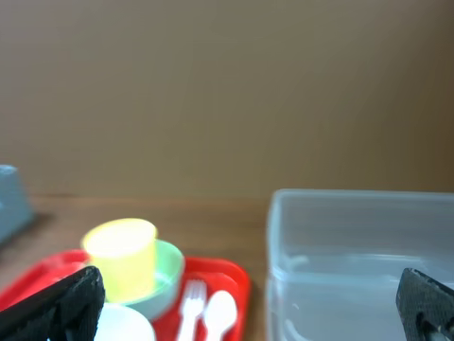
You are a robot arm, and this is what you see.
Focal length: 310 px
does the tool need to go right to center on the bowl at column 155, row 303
no
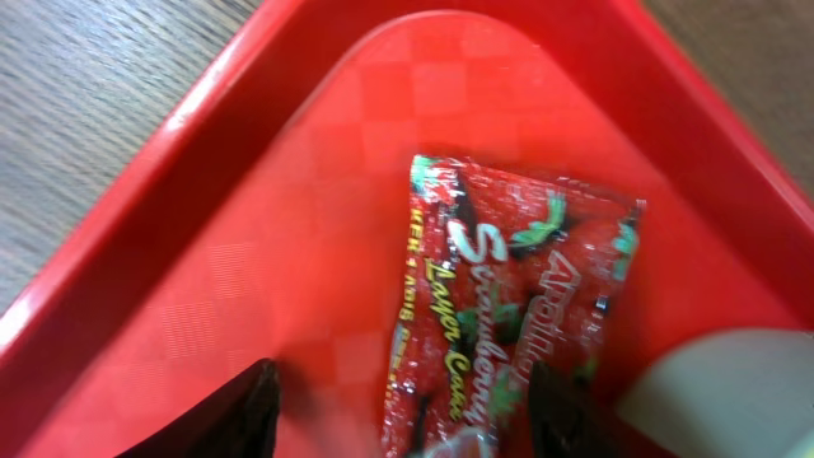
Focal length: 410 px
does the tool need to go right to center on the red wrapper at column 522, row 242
yes
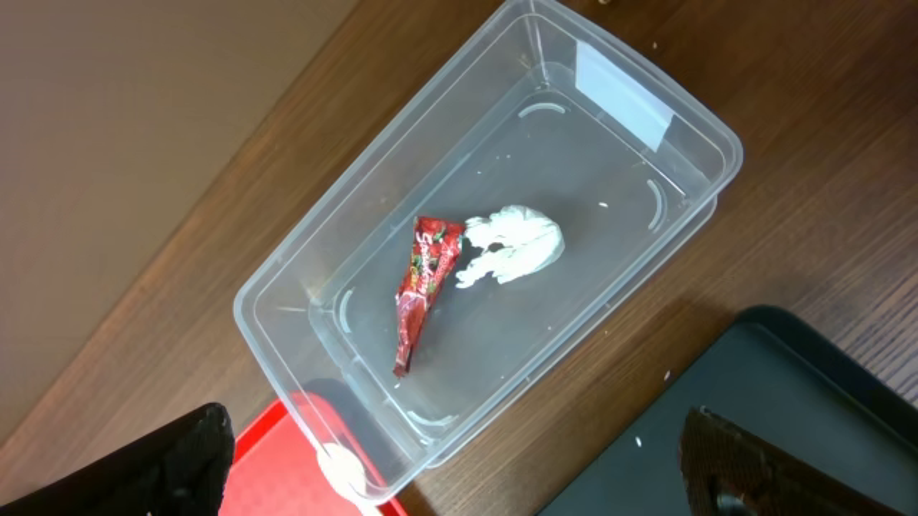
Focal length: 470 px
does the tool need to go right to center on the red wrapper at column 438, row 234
no
